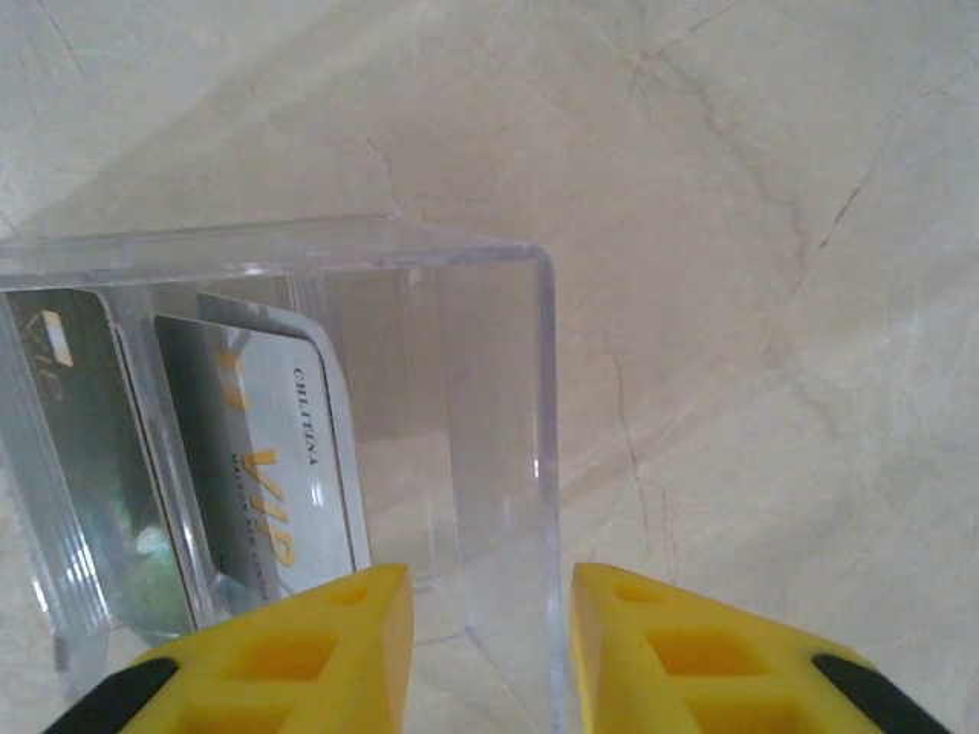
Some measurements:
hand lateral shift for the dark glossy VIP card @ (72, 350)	Left 3 inches.
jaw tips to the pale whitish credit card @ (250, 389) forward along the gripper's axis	1 inch.
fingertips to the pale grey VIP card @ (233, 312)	Left 2 inches, up 1 inch and forward 1 inch.
